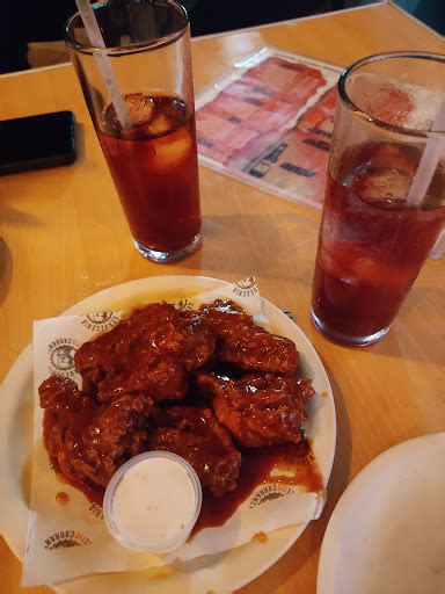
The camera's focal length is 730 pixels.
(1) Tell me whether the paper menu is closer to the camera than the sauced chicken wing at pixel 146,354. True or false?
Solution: false
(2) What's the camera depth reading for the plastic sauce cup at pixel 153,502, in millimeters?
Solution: 415 millimetres
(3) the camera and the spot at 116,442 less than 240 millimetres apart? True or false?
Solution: false
